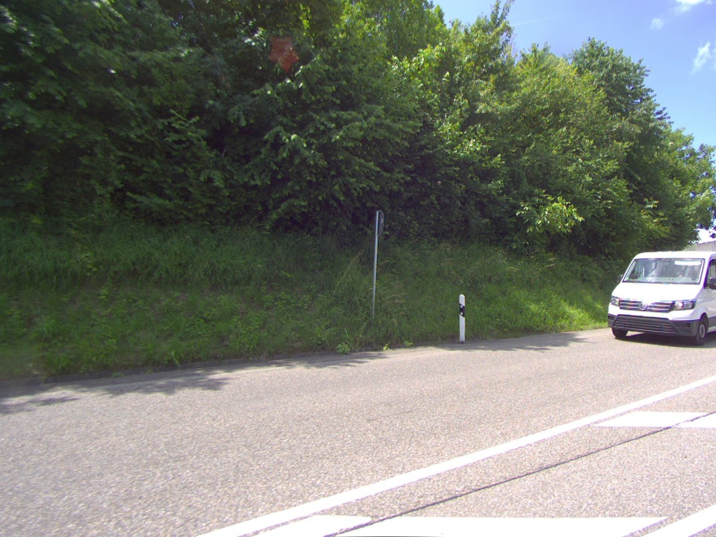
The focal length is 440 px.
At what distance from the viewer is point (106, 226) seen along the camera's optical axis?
8.96 meters

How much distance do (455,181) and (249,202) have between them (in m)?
7.82

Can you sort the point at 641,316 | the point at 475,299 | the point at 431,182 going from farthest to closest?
1. the point at 431,182
2. the point at 475,299
3. the point at 641,316

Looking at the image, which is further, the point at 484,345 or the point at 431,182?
the point at 431,182

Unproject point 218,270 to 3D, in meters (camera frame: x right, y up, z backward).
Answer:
(-2.82, -0.03, -9.19)

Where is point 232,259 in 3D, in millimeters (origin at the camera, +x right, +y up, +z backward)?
(-2610, 170, -9421)

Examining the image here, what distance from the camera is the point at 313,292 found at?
1005 centimetres

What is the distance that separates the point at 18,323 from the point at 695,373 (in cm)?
1050

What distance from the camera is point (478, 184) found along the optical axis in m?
14.9

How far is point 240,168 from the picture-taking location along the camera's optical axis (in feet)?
34.7

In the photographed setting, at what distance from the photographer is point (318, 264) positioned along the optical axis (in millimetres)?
10972

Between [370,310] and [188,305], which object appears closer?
[188,305]

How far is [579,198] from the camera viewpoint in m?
16.7

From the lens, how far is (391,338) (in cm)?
974

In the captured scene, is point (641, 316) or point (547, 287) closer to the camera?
point (641, 316)

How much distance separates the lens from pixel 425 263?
1254 centimetres

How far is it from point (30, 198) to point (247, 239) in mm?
4042

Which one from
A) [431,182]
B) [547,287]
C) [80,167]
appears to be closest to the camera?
[80,167]

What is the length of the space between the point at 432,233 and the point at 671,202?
21.8 m

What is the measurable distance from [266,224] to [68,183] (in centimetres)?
391

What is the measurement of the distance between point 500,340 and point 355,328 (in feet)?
11.6

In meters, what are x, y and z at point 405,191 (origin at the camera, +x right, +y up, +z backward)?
(1.49, 2.29, -13.60)

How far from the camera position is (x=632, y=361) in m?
7.82
